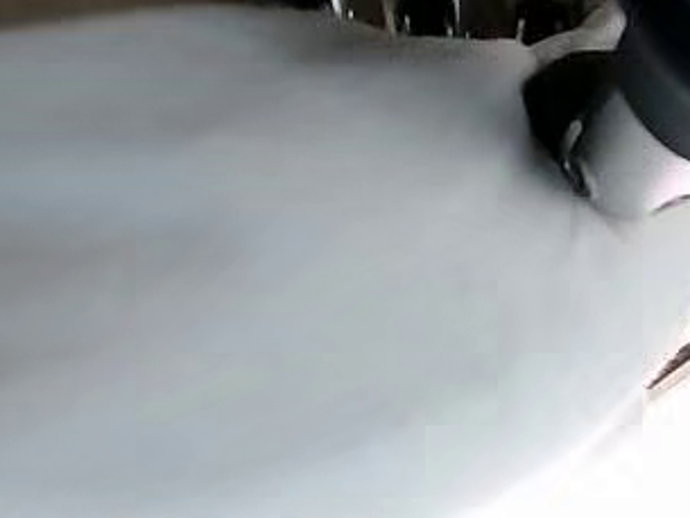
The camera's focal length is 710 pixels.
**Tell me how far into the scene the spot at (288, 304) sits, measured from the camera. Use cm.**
12.2 cm

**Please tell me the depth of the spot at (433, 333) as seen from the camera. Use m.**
0.115 m

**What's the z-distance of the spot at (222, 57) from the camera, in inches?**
4.9 in

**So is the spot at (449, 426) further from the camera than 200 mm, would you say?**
No

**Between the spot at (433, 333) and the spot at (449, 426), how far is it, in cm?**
1.5 cm

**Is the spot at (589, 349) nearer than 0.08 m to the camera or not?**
No

